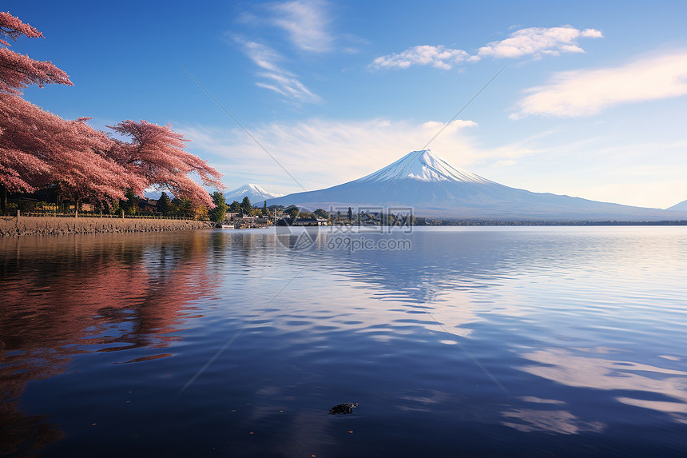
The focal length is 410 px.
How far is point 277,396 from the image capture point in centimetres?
522

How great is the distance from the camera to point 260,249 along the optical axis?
38.4m

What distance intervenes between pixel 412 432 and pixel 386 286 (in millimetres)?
12299

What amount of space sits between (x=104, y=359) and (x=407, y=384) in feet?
15.6

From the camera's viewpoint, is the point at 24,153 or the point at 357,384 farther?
the point at 24,153

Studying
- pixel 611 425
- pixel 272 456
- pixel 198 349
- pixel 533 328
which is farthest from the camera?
pixel 533 328

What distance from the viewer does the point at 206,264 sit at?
2311cm

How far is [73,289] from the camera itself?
13000mm

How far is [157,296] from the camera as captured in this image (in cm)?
1220

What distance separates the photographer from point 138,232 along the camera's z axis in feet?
255

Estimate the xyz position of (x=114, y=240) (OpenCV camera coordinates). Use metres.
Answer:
(-23.97, 1.26, 43.38)

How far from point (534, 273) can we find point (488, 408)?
18.1m

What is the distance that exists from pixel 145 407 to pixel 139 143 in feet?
108

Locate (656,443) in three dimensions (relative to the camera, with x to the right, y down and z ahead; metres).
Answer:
(3.23, 2.21, 4.28)

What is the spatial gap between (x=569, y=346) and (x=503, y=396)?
3.70m

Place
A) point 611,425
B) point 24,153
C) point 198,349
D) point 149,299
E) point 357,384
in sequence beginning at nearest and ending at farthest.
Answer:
1. point 611,425
2. point 357,384
3. point 198,349
4. point 149,299
5. point 24,153

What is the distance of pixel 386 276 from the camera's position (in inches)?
775

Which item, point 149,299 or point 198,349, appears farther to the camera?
point 149,299

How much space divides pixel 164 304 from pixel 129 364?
5011 millimetres

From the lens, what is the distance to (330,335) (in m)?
8.67

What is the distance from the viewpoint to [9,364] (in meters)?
6.10

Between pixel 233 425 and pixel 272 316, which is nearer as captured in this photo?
pixel 233 425

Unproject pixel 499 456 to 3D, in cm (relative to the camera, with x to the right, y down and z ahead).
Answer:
(149, 216, 395)
